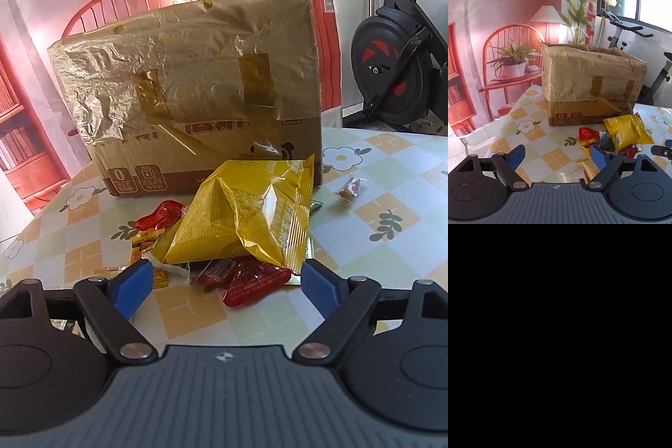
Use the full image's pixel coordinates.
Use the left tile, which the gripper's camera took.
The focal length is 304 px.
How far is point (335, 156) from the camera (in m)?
0.39
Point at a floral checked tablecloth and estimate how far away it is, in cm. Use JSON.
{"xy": [430, 230], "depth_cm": 25.5}
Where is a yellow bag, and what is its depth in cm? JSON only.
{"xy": [247, 217], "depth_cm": 22.0}
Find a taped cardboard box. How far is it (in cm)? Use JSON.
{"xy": [203, 100], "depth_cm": 29.6}
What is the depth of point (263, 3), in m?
0.23
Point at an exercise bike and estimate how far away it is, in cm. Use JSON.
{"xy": [430, 75], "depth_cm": 87.6}
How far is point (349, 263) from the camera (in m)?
0.26
